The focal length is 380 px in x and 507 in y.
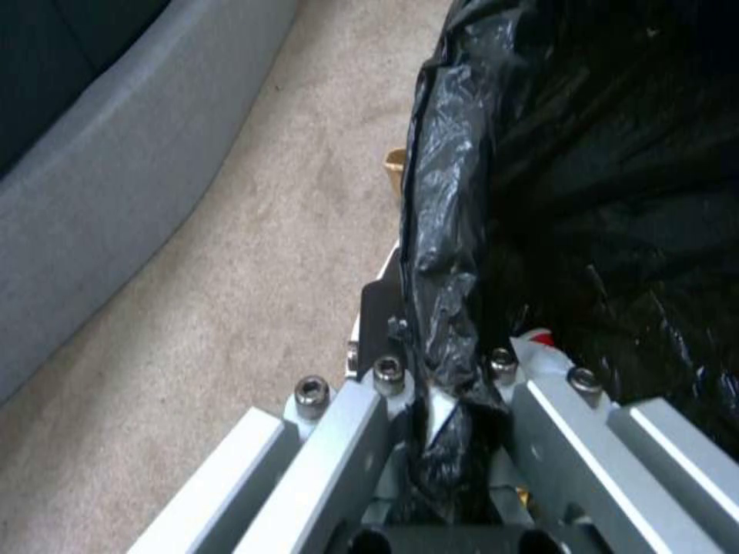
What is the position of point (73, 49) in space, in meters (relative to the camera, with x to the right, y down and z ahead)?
(-0.335, -0.195, 0.418)

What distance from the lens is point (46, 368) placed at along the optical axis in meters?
0.51

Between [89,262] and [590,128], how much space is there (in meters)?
0.57

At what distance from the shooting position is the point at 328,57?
75.8 cm

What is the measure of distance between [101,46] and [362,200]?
360mm

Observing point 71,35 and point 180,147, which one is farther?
point 180,147

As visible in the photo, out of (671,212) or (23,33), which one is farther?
(23,33)

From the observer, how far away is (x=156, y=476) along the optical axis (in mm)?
431

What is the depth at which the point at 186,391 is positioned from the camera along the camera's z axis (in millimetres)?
473

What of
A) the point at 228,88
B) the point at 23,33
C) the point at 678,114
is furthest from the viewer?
the point at 228,88

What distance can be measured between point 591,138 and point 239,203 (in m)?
0.54

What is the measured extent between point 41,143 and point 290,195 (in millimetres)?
305

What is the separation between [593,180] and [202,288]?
506 mm

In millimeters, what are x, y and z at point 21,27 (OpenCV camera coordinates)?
(-356, -193, 379)

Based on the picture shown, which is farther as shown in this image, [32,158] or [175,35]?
[175,35]

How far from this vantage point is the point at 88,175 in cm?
44.3

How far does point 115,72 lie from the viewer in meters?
0.45

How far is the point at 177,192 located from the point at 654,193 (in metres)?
0.58

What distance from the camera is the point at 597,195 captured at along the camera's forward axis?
0.614ft

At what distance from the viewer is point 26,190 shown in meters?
0.40

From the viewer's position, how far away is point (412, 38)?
2.476ft

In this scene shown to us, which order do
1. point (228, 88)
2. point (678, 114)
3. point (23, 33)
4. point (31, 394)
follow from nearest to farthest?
point (678, 114)
point (23, 33)
point (31, 394)
point (228, 88)

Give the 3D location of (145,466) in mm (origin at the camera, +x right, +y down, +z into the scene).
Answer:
(-264, 166, 437)
